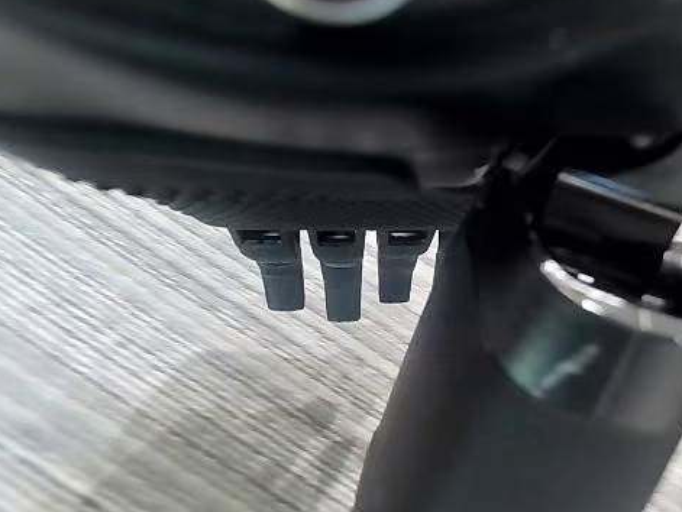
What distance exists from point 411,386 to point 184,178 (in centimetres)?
4.9

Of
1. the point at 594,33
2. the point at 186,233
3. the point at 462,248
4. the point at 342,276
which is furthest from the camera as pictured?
the point at 186,233

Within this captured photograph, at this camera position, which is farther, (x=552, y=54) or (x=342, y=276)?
(x=342, y=276)

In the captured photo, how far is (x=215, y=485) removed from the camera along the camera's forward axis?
0.158m

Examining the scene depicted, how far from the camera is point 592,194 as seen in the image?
56mm

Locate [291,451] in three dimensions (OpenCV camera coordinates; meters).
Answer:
(-0.018, 0.076, 0.170)

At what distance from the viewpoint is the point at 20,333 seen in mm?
171

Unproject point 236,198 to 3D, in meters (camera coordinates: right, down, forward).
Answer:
(-0.017, -0.009, 0.077)

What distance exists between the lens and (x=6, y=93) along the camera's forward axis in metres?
0.058

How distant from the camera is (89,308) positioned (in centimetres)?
18.3

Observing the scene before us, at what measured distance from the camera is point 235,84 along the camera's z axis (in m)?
0.054

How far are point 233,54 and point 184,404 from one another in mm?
149

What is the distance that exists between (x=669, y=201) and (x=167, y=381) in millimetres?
170

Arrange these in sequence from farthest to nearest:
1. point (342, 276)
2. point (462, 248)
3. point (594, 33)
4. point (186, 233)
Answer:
1. point (186, 233)
2. point (342, 276)
3. point (462, 248)
4. point (594, 33)

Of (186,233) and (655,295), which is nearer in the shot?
(655,295)

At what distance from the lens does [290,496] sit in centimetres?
16.1

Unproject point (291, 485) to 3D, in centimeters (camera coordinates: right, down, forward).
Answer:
(-1.8, 8.5, 16.3)

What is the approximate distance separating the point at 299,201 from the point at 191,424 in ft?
0.400

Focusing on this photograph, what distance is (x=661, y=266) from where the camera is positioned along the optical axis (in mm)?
55

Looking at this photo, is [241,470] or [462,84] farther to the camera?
[241,470]

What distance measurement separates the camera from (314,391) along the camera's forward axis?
18.7 cm

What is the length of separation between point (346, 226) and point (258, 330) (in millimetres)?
118

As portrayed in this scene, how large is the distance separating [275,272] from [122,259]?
91 millimetres
